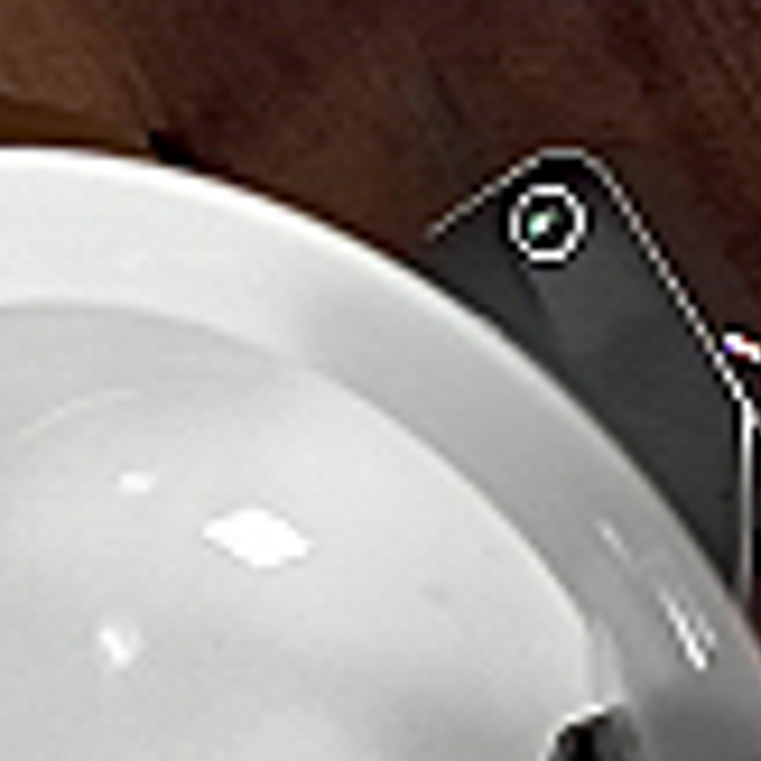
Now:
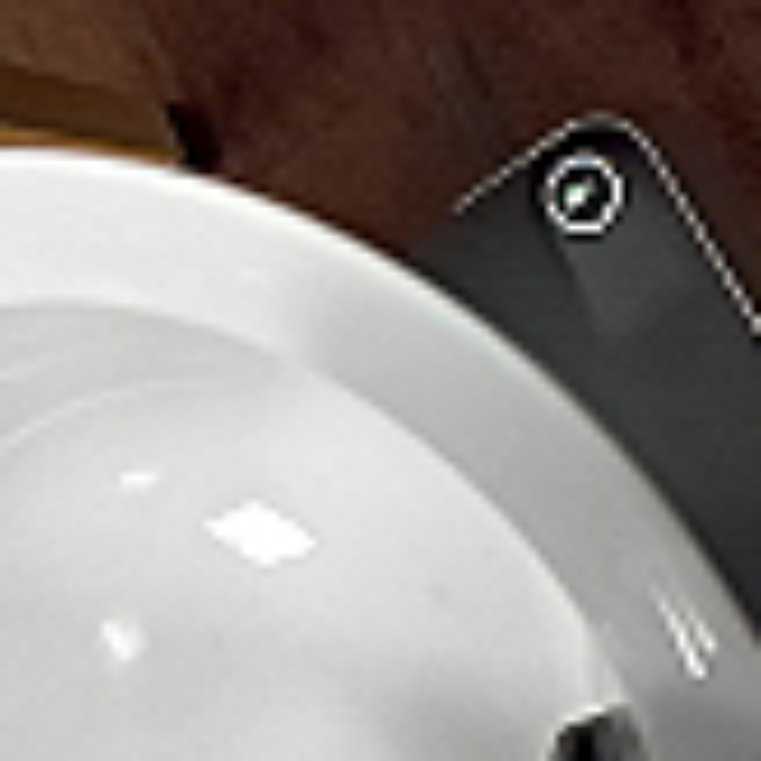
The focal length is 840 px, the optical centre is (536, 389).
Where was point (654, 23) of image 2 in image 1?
[619, 57]
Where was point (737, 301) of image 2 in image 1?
[691, 321]
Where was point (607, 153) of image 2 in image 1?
[571, 182]
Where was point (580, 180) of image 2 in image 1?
[543, 209]
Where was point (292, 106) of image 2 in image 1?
[271, 134]
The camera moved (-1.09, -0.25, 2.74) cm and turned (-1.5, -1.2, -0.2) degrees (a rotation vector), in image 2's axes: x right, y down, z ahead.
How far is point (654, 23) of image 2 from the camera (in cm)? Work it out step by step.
In image 1: (619, 57)
Lens distortion: small
Without the rotation = (619, 57) rotated by (1.5, 1.2, 0.2) degrees = (639, 31)
Parallax in x = 639 - 654 = -15 px
Pixels from centre = 639 - 536 = 103 px
Depth = (focal length · move right - pixels from centre · move ahead) / parallax = (840 · (-1.09) - 103 · 2.74) / (-15) = (-915.6 - 282.22) / (-15) = -1197.82 / (-15) = 79.9 cm
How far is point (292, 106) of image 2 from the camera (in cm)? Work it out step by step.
In image 1: (271, 134)
Lens distortion: small
Without the rotation = (271, 134) rotated by (1.5, 1.2, 0.2) degrees = (289, 111)
Parallax in y = 111 - 106 = 5 px, too small to triangulate
Depth ≈ 100.3 cm
